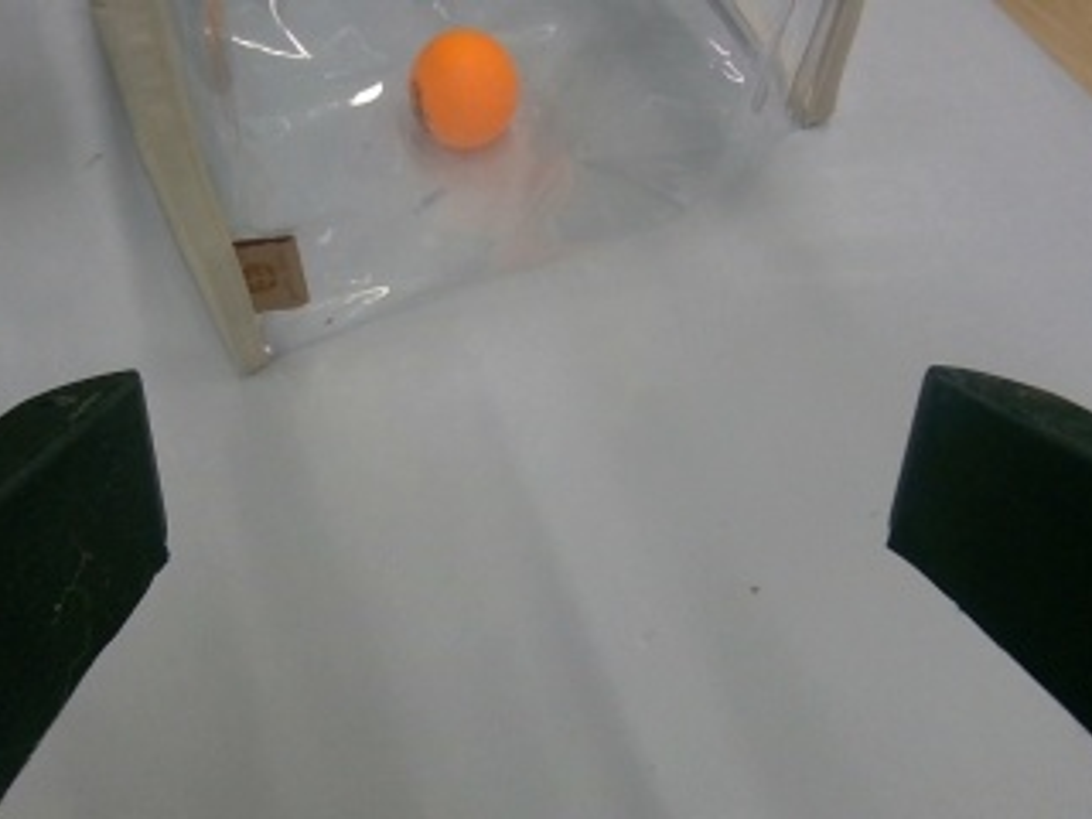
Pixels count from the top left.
[INFO] the orange ball at (465,76) width across: 4.0 cm.
